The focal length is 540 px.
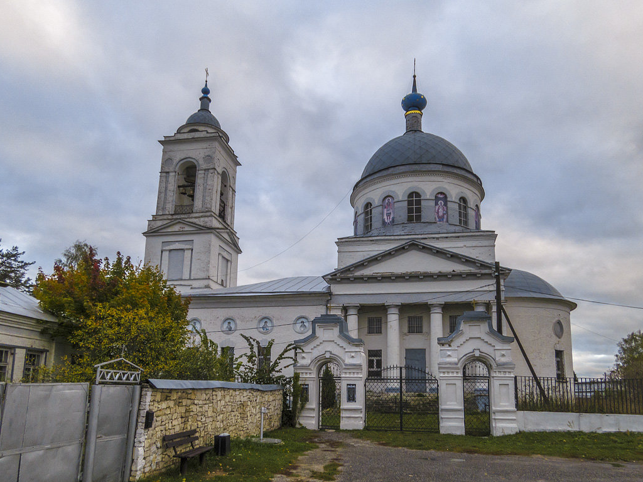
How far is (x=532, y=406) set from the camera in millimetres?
16804

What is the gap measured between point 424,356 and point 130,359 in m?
16.9

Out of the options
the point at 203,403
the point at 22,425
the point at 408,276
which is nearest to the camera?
the point at 22,425

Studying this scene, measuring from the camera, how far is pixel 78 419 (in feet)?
25.2

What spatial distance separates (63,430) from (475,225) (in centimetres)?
2897

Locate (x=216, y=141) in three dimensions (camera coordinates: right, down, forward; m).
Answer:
(-6.57, -6.22, 33.70)

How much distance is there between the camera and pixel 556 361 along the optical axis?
2834 centimetres

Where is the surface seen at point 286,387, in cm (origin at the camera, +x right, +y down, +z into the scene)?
(-112, 474, 1741)

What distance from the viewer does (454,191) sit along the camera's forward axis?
3261 centimetres

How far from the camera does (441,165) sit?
108 ft

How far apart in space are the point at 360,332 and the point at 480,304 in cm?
617

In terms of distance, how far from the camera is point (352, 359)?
17218 mm

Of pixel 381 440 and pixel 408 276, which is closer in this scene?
pixel 381 440

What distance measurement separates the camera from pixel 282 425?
1678cm

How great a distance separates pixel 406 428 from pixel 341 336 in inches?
138

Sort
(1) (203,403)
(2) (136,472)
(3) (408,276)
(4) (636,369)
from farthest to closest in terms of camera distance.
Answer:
(4) (636,369) > (3) (408,276) > (1) (203,403) > (2) (136,472)

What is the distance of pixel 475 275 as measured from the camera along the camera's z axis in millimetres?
26069

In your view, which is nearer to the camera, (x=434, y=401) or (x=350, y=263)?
(x=434, y=401)

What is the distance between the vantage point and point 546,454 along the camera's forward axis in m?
12.5

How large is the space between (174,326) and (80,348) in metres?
3.14

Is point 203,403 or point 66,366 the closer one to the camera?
point 203,403

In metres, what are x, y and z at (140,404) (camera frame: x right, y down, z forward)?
(-2.90, 2.63, 8.66)

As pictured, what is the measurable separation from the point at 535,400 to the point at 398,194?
17434mm
